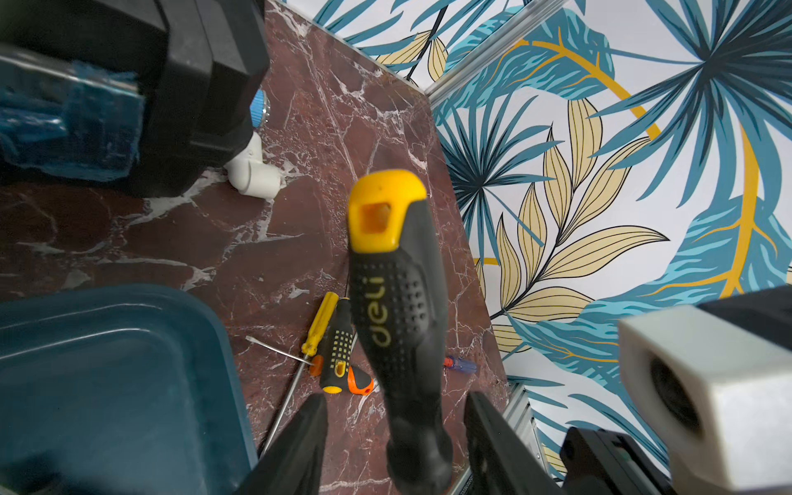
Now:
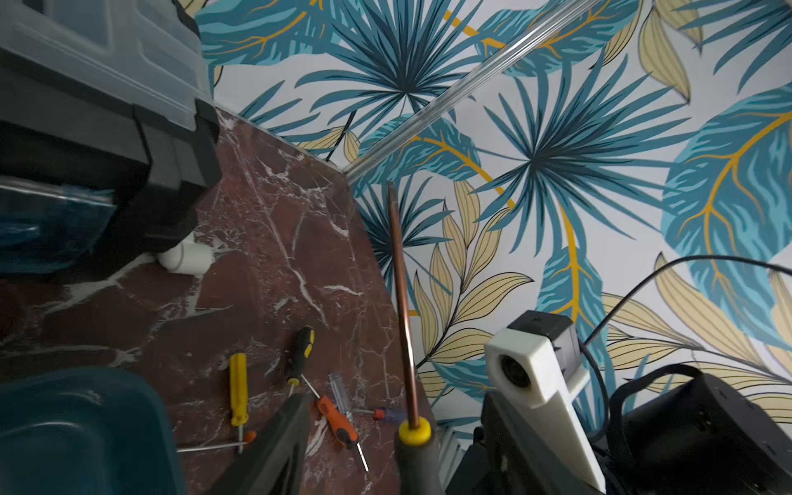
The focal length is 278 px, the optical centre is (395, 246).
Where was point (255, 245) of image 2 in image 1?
[326, 171]
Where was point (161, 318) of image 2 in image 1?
[234, 240]
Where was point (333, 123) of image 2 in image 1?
[418, 27]
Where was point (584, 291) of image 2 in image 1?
[754, 262]
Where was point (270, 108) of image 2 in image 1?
[347, 9]
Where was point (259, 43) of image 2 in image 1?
out of view
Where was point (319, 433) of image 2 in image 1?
hidden
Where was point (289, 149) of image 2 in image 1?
[367, 63]
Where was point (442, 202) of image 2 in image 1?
[547, 129]
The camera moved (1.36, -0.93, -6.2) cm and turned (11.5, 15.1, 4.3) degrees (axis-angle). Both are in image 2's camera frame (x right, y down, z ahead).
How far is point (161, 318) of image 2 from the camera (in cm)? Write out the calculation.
In image 1: (234, 240)
Lens distortion: small
With the camera's turn undone = (234, 240) rotated by (-11.5, -15.1, -4.3) degrees = (112, 320)
Shift in x = 112 − 161 = -49 px
Pixels from centre = 112 − 395 = -283 px
Depth = (focal length × move right − pixels from centre × move ahead) ÷ shift = (278 × 1.36 − (-283) × (-6.2)) ÷ (-49) = (378.08 − 1754.6) ÷ (-49) = -1376.52 ÷ (-49) = 28.1 cm
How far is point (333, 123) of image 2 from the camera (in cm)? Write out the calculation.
In image 1: (418, 27)
Lens distortion: small, but non-square pixels can throw off triangulation
Depth ≈ 68.3 cm
